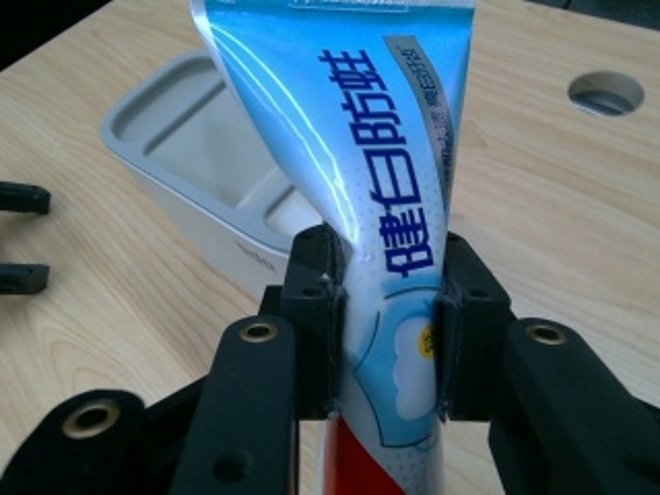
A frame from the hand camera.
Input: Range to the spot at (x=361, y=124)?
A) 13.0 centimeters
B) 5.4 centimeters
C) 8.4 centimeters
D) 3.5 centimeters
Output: C
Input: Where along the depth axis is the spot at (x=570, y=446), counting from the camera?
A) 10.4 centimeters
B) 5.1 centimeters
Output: B
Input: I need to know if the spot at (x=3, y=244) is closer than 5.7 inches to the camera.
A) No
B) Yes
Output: A
